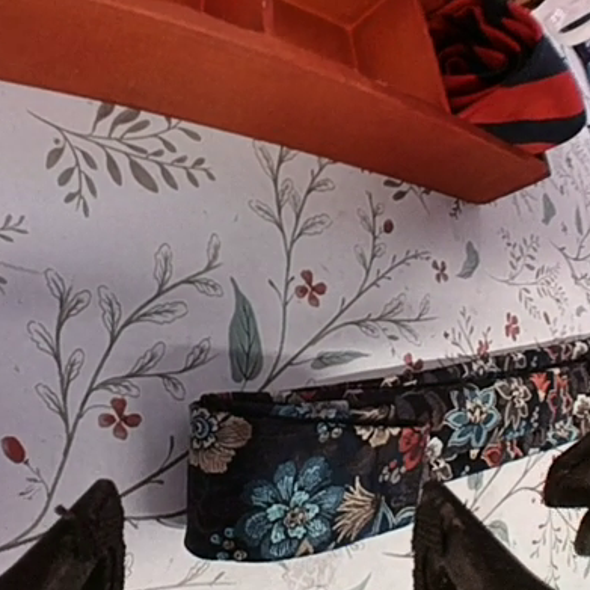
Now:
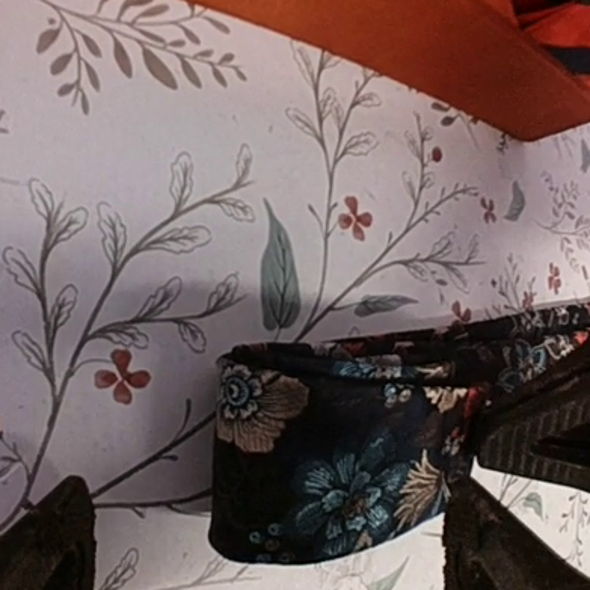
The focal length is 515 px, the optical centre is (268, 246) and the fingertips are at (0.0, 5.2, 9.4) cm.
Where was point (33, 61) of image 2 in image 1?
[44, 175]
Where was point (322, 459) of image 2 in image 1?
[264, 479]
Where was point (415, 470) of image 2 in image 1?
[350, 492]
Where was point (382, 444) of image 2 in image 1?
[318, 470]
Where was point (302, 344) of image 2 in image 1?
[264, 393]
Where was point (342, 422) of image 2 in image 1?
[281, 451]
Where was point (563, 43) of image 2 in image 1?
[498, 119]
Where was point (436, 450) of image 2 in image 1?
[371, 477]
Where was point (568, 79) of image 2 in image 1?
[505, 151]
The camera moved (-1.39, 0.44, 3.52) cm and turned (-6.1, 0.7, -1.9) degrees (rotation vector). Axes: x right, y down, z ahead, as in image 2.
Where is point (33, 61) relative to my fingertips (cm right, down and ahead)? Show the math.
Match in image 1: (44, 175)
Lens distortion: too large to triangulate
Depth ≈ 11.1 cm
Right of the camera ≈ -5.7 cm
Down from the camera ≈ -4.5 cm
Offset = (right, down, depth) - fingertips = (-5.7, -4.5, 11.1) - (0.0, 5.2, 9.4) = (-5.7, -9.7, 1.7) cm
If I closed now, would that point be between the fingertips? no
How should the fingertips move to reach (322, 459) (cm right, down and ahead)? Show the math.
Match in image 1: (264, 479)
Lens distortion: noticeable, but triangulation still works here
Without the rotation = (264, 479) rotated by (6.1, -0.7, 1.9) degrees = (251, 415)
Parallax in x = 251 - 322 = -71 px
Pixels from centre = 251 - 268 = -17 px
Depth = (focal length * move right - pixels from centre * move ahead) / parallax = (515 * (-1.39) - (-17) * 3.52) / (-71) = (-715.85 - (-59.84)) / (-71) = -656.01 / (-71) = 9.2 cm
Right of the camera ≈ 1.0 cm
Down from the camera ≈ 4.1 cm
Offset = (right, down, depth) - fingertips = (1.0, 4.1, 9.2) - (0.0, 5.2, 9.4) = (1.0, -1.1, -0.2) cm
If I closed now, would that point be between the fingertips? maybe
